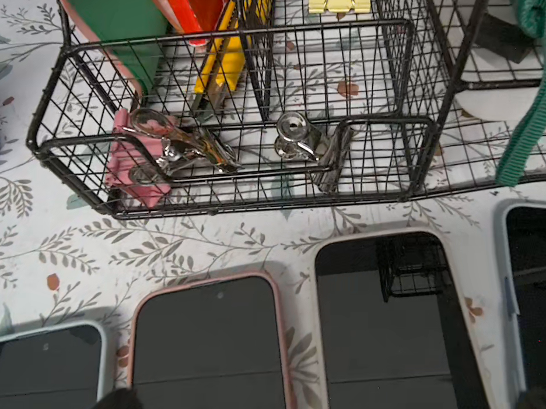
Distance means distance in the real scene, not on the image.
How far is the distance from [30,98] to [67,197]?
9.7 cm

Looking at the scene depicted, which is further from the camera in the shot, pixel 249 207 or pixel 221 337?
pixel 249 207

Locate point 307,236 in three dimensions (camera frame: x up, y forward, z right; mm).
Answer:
(-17, 232, 22)

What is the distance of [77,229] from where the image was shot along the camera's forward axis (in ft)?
0.843

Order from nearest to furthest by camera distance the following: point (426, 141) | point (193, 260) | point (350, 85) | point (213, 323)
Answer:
point (426, 141), point (213, 323), point (193, 260), point (350, 85)

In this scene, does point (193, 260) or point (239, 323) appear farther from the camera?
point (193, 260)

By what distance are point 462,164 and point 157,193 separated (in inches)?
7.35

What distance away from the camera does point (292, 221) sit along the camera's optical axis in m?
0.237

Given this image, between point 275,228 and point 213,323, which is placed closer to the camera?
point 213,323

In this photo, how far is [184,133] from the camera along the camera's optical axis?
9.24 inches

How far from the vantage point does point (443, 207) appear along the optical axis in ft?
0.737

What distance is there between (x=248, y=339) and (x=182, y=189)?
0.100 meters

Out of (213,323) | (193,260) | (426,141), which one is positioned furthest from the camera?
(193,260)

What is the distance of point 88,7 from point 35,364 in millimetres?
172

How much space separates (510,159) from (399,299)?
86 mm

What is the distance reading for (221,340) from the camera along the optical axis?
0.205 m

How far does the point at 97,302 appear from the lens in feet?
0.765

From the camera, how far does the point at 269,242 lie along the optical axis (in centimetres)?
23.3

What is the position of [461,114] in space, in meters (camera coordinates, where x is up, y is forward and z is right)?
(0.058, 0.251, 0.130)

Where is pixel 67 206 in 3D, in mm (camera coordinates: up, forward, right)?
(0, 265, -122)

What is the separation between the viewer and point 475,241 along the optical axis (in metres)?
0.212

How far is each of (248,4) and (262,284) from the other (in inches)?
7.49

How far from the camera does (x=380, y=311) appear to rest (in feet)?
0.651
